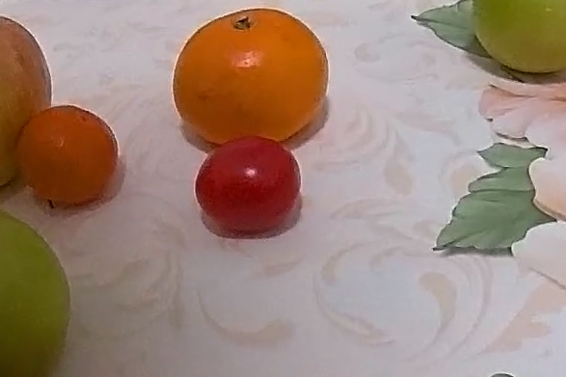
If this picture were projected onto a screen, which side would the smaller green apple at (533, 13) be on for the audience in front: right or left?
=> Right.
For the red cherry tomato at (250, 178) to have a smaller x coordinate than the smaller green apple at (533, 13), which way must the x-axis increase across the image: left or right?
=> Right.
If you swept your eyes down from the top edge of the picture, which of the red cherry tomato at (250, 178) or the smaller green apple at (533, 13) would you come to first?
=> The smaller green apple.
